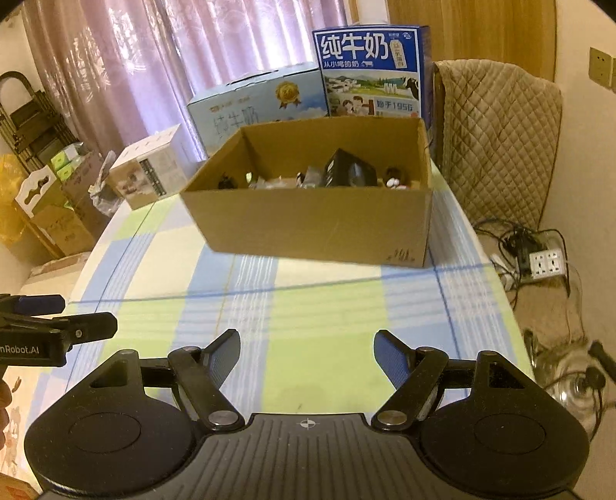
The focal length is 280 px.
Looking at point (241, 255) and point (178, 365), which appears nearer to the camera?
point (178, 365)

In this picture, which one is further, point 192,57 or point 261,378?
point 192,57

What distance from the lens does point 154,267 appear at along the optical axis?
0.482m

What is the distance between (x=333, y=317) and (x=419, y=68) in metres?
0.463

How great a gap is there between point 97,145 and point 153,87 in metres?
0.600

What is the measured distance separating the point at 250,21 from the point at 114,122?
1004 millimetres

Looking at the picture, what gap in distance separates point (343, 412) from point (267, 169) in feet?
1.548

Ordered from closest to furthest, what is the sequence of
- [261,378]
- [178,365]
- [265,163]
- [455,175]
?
[178,365] < [261,378] < [265,163] < [455,175]

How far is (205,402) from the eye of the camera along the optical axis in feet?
0.204

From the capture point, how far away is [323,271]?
404 mm

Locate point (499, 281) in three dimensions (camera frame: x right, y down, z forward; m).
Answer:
(0.263, 0.021, 0.332)

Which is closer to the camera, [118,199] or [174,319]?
[174,319]

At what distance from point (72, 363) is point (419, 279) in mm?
595

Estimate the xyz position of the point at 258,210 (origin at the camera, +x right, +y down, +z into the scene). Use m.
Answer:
(-0.064, -0.072, 0.363)

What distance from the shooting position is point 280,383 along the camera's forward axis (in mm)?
308

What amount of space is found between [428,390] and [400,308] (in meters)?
0.287

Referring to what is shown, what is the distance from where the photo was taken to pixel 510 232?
2.536 feet

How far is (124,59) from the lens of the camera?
40.33 inches

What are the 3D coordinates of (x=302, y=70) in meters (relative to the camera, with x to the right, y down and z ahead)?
(-0.011, -0.383, 0.470)

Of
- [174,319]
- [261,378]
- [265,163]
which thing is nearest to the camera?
[261,378]

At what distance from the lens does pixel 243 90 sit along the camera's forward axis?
1.569 feet

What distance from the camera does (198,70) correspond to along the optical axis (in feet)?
3.820

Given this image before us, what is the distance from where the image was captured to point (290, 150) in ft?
1.693
